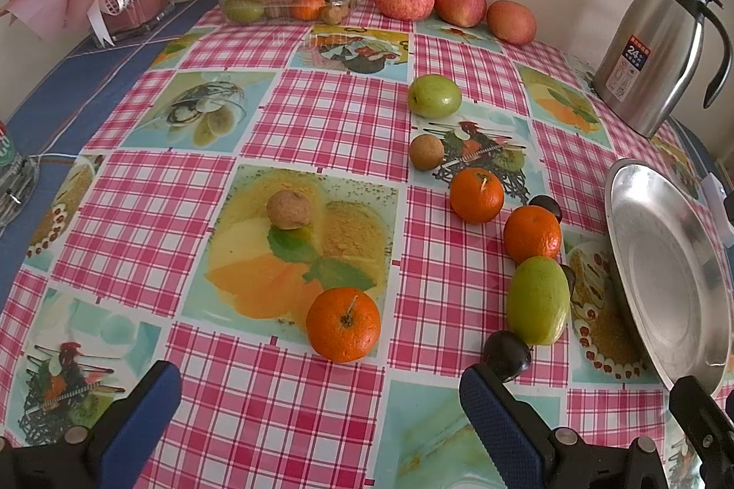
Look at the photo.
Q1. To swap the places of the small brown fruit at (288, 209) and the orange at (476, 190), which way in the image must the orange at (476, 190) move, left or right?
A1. left

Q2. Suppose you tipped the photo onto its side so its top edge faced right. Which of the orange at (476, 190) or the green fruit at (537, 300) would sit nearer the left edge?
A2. the green fruit

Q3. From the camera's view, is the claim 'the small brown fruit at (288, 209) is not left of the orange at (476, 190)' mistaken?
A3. yes

